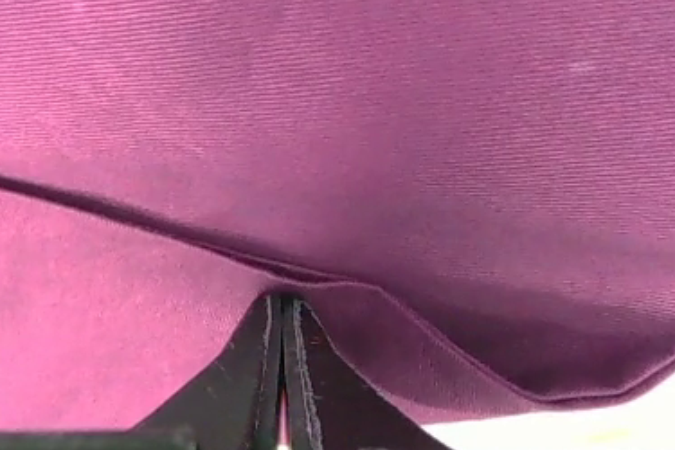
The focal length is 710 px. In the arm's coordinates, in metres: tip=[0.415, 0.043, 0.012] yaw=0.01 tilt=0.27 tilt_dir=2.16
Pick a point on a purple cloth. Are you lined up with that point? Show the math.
Purple cloth: pixel (474, 67)
Where the gripper would land: (283, 316)
Error right in the image ≈ 0.031 m
Error up in the image ≈ 0.058 m
Image right, in the arm's axes = (cos(yaw), sin(yaw)) = (cos(0.01), sin(0.01)) = (1.000, 0.010)
Image up, in the arm's axes = (-sin(yaw), cos(yaw)) = (-0.010, 1.000)
Move = error right × image right + error up × image up = 0.031 × (1.000, 0.010) + 0.058 × (-0.010, 1.000) = (0.030, 0.058) m
Target = tip + move = (0.415, 0.043) + (0.030, 0.058) = (0.445, 0.101) m
Length of the move = √(0.030² + 0.058²) = 0.065 m
Lined up (within 0.02 m)? 0.065 ≥ 0.02, so no
